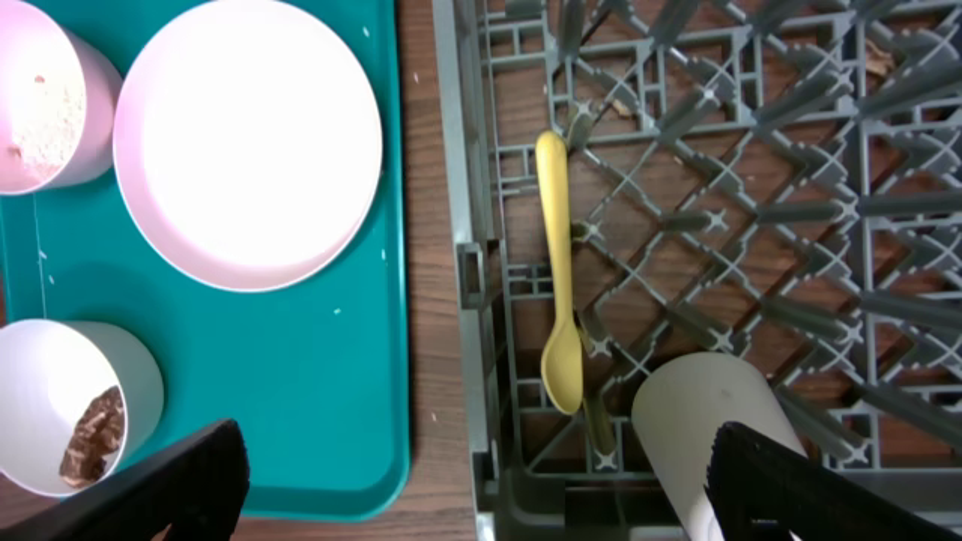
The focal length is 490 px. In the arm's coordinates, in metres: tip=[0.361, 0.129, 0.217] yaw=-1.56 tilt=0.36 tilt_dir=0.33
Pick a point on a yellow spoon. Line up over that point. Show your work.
Yellow spoon: at (562, 376)
Going straight down, the gripper lands at: (518, 298)
Offset right in the picture ≈ 0.027 m
Offset up in the picture ≈ -0.040 m
Picture right, in the arm's axes = (cos(yaw), sin(yaw)) = (cos(-1.56), sin(-1.56)) = (0.011, -1.000)
Picture up, in the arm's axes = (-sin(yaw), cos(yaw)) = (1.000, 0.011)
Move = offset right × picture right + offset up × picture up = 0.027 × (0.011, -1.000) + (-0.040) × (1.000, 0.011) = (-0.040, -0.027) m
Target = tip + move = (0.361, 0.129) + (-0.040, -0.027) = (0.321, 0.102) m
Distance to move = √((-0.040)² + (-0.027)²) = 0.048 m
Lined up already (within 0.02 m)? 0.048 ≥ 0.02, so no
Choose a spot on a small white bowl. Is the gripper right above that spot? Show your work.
Small white bowl: at (65, 359)
Going straight down, the gripper lands at: (518, 298)
Offset right in the picture ≈ -0.324 m
Offset up in the picture ≈ -0.053 m
Picture right, in the arm's axes = (cos(yaw), sin(yaw)) = (cos(-1.56), sin(-1.56)) = (0.011, -1.000)
Picture up, in the arm's axes = (-sin(yaw), cos(yaw)) = (1.000, 0.011)
Move = offset right × picture right + offset up × picture up = -0.324 × (0.011, -1.000) + (-0.053) × (1.000, 0.011) = (-0.057, 0.323) m
Target = tip + move = (0.361, 0.129) + (-0.057, 0.323) = (0.304, 0.452) m
Distance to move = √((-0.057)² + 0.323²) = 0.328 m
Lined up (within 0.02 m)? 0.328 ≥ 0.02, so no
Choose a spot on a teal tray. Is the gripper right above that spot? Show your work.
Teal tray: at (286, 359)
Going straight down, the gripper lands at: (518, 298)
Offset right in the picture ≈ -0.162 m
Offset up in the picture ≈ -0.049 m
Picture right, in the arm's axes = (cos(yaw), sin(yaw)) = (cos(-1.56), sin(-1.56)) = (0.011, -1.000)
Picture up, in the arm's axes = (-sin(yaw), cos(yaw)) = (1.000, 0.011)
Move = offset right × picture right + offset up × picture up = -0.162 × (0.011, -1.000) + (-0.049) × (1.000, 0.011) = (-0.051, 0.161) m
Target = tip + move = (0.361, 0.129) + (-0.051, 0.161) = (0.310, 0.290) m
Distance to move = √((-0.051)² + 0.161²) = 0.169 m
Lined up (within 0.02 m)? 0.169 ≥ 0.02, so no
